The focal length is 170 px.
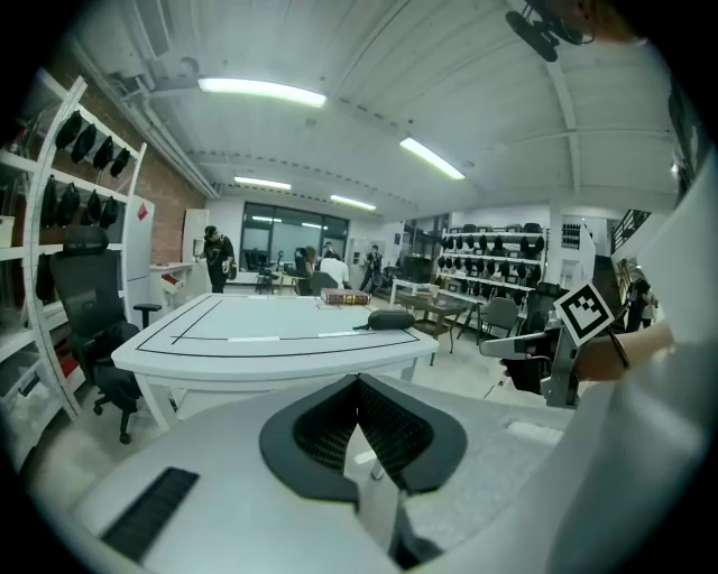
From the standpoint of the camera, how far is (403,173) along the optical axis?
9.668 feet

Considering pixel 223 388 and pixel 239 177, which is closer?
pixel 223 388

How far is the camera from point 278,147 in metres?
2.319

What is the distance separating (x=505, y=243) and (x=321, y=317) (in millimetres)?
3520

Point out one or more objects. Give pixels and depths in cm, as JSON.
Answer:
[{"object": "case", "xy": [390, 318], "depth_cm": 51.9}]

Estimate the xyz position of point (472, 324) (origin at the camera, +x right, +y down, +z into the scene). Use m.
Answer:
(2.165, 0.671, 2.811)

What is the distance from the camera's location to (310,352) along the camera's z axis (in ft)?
1.163

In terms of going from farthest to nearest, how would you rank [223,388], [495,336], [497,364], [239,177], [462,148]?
1. [239,177]
2. [495,336]
3. [462,148]
4. [497,364]
5. [223,388]

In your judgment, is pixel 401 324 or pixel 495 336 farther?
pixel 495 336

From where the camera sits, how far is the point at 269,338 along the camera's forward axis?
0.384 meters

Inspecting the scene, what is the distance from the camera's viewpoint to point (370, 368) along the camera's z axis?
364 millimetres

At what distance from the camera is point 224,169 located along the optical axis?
9.135ft

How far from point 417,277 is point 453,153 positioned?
2.203 m

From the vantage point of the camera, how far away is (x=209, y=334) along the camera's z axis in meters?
0.331

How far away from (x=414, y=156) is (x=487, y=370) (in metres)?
3.317

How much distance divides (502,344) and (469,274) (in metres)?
3.368

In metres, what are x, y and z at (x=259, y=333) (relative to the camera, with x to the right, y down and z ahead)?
(-0.256, 0.115, 0.396)

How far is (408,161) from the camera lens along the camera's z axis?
8.275ft
